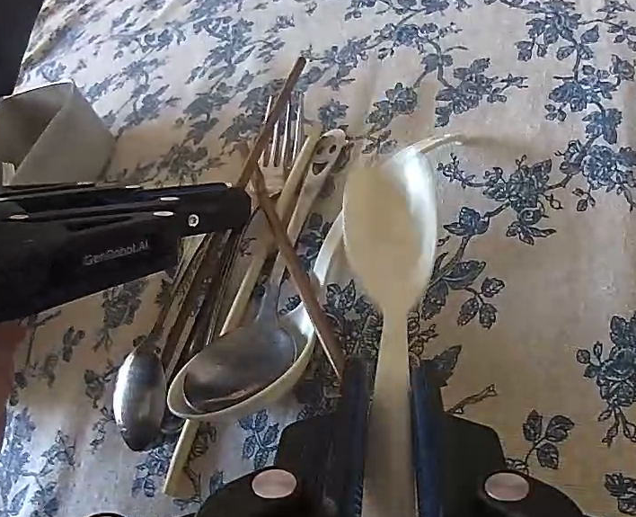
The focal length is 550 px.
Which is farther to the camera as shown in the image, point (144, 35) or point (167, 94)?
point (144, 35)

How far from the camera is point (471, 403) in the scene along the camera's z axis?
181 mm

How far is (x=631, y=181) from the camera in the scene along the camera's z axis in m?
0.204

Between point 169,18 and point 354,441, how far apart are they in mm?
470

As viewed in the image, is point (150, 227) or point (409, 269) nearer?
point (409, 269)

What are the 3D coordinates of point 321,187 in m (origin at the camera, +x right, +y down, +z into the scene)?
(0.001, -0.034, 0.266)

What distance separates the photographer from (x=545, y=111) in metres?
0.244

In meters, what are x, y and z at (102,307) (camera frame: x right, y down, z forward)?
(-0.113, 0.026, 0.275)

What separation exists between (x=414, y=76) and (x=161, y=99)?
0.187 metres

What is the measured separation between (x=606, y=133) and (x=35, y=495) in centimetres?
31.5

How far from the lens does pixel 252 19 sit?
396 mm

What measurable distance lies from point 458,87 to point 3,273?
0.759 feet

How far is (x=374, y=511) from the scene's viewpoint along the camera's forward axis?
10.3cm

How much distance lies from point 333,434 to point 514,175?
17.0cm

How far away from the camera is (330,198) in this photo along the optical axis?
0.259 meters

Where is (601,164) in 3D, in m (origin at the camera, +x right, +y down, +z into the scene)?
(0.122, -0.041, 0.214)

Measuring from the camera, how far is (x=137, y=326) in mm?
257

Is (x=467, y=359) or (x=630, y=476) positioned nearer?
(x=630, y=476)

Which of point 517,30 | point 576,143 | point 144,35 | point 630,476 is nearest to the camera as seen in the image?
point 630,476

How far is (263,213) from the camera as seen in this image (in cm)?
26.4

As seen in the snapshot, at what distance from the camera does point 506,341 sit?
188mm

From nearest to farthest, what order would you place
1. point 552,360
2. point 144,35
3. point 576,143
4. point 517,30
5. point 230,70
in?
1. point 552,360
2. point 576,143
3. point 517,30
4. point 230,70
5. point 144,35

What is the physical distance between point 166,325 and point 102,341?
41 mm
